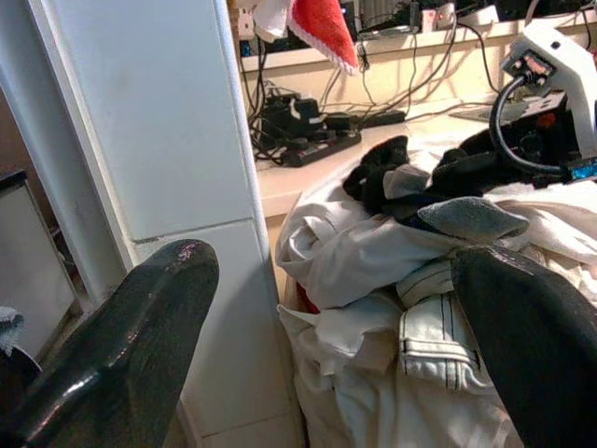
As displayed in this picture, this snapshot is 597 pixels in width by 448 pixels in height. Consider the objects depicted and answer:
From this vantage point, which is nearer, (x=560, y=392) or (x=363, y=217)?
(x=560, y=392)

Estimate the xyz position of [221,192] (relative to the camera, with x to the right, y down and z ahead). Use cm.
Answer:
(-7.9, -2.9, 35.3)

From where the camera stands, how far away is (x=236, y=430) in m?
0.471

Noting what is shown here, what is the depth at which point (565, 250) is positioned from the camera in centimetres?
27.5

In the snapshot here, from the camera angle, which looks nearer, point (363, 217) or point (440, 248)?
point (440, 248)

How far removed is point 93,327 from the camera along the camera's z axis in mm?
62

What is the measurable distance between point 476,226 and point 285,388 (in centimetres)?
32.4

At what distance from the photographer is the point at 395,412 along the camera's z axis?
0.849 feet

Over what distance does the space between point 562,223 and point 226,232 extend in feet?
0.939

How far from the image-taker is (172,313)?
7.3cm

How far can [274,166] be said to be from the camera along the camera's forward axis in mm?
802

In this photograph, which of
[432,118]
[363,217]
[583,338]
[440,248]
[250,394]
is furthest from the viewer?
[432,118]

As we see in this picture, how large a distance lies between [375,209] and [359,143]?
599 millimetres

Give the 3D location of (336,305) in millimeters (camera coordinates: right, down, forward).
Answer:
(25, 67, 309)

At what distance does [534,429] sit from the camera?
0.230 ft

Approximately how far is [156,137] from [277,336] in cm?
24.0

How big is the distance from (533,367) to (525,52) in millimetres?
215

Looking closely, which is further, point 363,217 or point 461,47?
point 461,47

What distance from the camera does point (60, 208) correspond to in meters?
0.324

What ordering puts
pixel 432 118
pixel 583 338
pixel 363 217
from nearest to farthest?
pixel 583 338
pixel 363 217
pixel 432 118

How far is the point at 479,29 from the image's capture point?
101.2 cm

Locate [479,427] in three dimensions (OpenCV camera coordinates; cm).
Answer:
(12.0, 14.0, 25.7)

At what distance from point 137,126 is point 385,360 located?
276 millimetres
